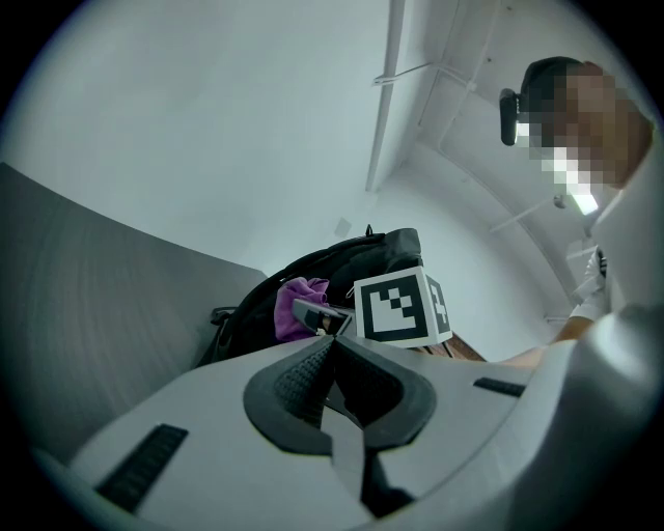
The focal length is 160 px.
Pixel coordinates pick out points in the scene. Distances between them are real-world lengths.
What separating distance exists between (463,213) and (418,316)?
2.657 metres

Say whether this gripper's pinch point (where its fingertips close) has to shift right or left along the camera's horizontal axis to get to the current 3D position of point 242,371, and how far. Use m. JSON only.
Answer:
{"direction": "left", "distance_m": 0.050}

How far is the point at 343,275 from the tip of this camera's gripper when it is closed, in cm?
17.6

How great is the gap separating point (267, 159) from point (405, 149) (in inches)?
79.91

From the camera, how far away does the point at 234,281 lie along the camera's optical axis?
22.48 inches

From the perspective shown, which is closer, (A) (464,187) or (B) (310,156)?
(B) (310,156)

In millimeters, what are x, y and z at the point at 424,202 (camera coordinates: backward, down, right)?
(-1928, -813, 1275)

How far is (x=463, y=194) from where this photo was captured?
1.803 m

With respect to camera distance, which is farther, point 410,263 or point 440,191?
point 440,191

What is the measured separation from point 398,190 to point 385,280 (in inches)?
89.70

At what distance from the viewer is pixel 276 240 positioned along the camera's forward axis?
95.9cm

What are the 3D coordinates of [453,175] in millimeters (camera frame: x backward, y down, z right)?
(-1708, -1193, 1685)

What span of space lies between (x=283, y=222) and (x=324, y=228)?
2.057 feet

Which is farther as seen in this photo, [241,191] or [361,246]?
[241,191]

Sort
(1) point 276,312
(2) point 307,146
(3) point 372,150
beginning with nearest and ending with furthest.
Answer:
(1) point 276,312 < (2) point 307,146 < (3) point 372,150

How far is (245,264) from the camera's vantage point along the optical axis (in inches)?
32.86

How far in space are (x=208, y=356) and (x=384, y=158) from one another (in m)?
1.826

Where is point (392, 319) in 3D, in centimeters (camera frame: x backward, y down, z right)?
(-11.6, 4.7, 4.7)

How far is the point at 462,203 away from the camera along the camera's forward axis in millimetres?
1893

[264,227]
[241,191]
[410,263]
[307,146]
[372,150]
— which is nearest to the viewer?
[410,263]

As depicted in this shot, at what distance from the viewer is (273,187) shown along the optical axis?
2.163 ft

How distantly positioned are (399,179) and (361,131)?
1404mm

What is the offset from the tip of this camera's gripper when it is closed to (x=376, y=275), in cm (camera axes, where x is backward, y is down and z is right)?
(-16.8, -2.8, 7.0)

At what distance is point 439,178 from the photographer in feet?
6.263

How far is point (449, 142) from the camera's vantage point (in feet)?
4.616

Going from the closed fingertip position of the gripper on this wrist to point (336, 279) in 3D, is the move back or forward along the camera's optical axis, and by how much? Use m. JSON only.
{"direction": "forward", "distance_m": 0.175}

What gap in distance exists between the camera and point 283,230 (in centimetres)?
95.8
